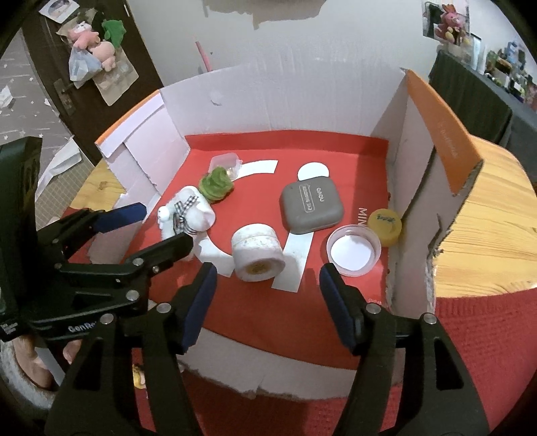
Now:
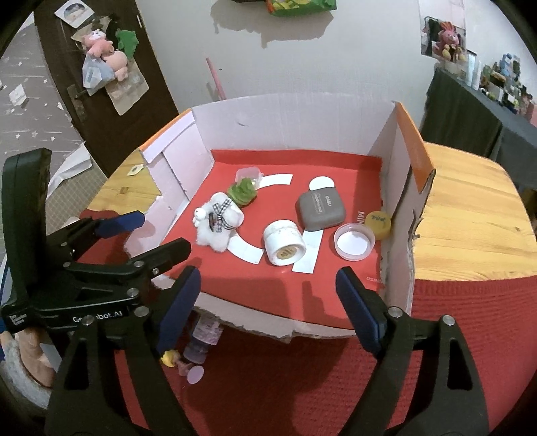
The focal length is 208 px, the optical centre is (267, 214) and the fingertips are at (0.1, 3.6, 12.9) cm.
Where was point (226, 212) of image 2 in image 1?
[189, 212]
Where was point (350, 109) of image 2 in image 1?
[348, 79]
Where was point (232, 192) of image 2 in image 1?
[202, 185]
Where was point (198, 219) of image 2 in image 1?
[161, 220]
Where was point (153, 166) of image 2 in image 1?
[114, 160]
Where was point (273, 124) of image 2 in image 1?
[254, 100]
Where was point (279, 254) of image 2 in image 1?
[250, 270]
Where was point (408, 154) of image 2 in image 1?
[431, 136]
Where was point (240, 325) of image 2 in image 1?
[195, 369]
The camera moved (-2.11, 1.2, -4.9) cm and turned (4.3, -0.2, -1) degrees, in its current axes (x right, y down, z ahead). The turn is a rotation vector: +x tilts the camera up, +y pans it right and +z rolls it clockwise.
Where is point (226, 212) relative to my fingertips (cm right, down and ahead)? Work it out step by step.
Same point in image 1: (189, 212)
Lens distortion: too large to triangulate
Depth by eye ≈ 21.0 cm
Right of the camera = (x - centre x) * depth / focal length = (226 - 267) * 21.0 / 208 = -4.1 cm
Down from the camera = (y - centre y) * depth / focal length = (212 - 214) * 21.0 / 208 = -0.2 cm
From the fingertips = (right, down, depth) - fingertips = (-4.1, -0.2, 21.0) - (0.1, 3.6, 12.9) = (-4.2, -3.8, 8.1) cm
Is that point where the fingertips would close? no
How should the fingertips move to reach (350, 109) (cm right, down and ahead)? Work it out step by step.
Same point in image 1: (348, 79)
Lens distortion: too large to triangulate
Depth by eye ≈ 20.1 cm
Right of the camera ≈ 9.5 cm
Down from the camera ≈ -11.9 cm
From the fingertips = (right, down, depth) - fingertips = (9.5, -11.9, 20.1) - (0.1, 3.6, 12.9) = (9.4, -15.5, 7.2) cm
Is that point where the fingertips would close? no
